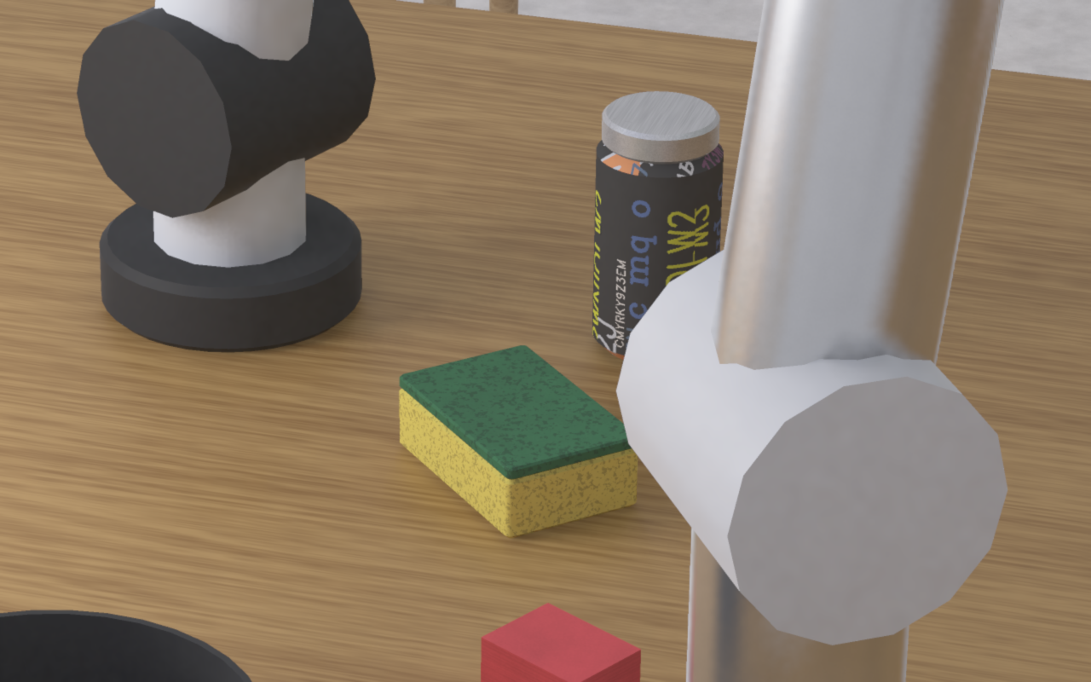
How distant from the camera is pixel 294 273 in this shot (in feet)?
6.385

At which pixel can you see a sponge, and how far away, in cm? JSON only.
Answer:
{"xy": [517, 441], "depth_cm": 179.2}

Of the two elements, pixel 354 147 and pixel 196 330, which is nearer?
pixel 196 330

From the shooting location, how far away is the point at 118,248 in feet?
6.458

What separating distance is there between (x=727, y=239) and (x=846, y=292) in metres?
0.056

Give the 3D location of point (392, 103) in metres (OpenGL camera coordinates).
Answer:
(-0.085, 0.132, -2.222)

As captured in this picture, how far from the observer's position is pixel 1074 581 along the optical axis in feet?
5.774

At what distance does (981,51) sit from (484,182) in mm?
776

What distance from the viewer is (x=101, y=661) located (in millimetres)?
1544

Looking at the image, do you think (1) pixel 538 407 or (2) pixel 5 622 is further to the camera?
(1) pixel 538 407

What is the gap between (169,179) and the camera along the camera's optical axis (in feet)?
6.296

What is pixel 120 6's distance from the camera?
2344 mm

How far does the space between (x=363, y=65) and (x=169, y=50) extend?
0.110 meters

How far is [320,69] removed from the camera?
1.929m

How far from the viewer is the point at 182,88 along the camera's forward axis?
1891 millimetres

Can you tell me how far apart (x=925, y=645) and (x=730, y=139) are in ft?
1.758

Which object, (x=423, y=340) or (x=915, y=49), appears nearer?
(x=915, y=49)

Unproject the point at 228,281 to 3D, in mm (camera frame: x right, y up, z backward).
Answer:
(-153, 29, -1937)
